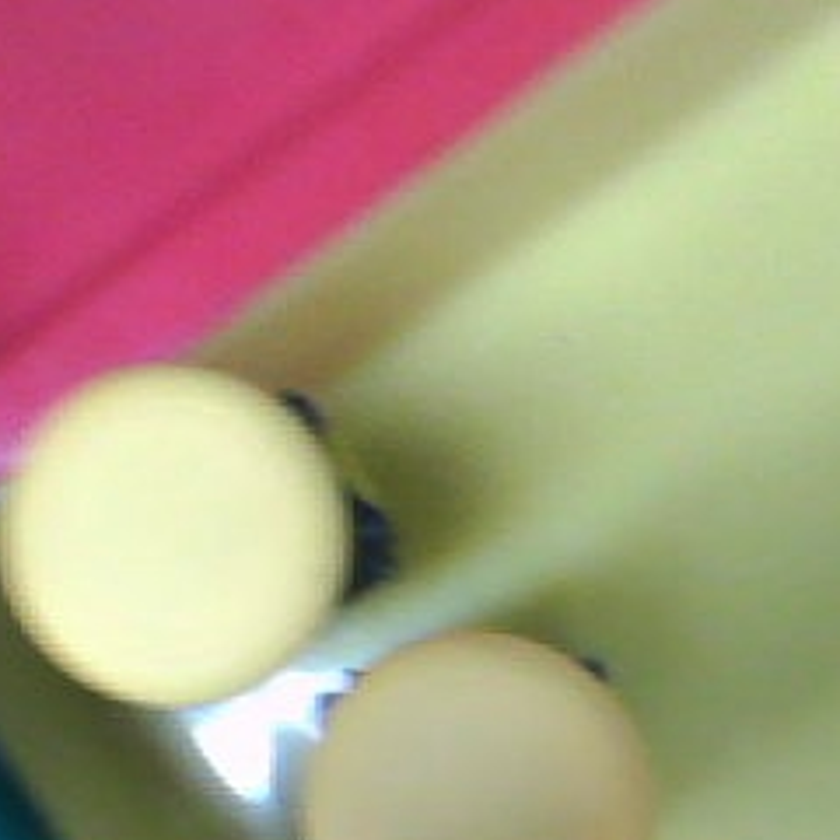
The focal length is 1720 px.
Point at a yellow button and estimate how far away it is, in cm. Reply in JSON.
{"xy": [173, 512], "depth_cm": 19.4}
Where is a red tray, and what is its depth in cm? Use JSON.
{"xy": [117, 64], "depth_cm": 27.1}
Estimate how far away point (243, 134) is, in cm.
26.8
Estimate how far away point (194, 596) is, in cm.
19.5
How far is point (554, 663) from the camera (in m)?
0.190
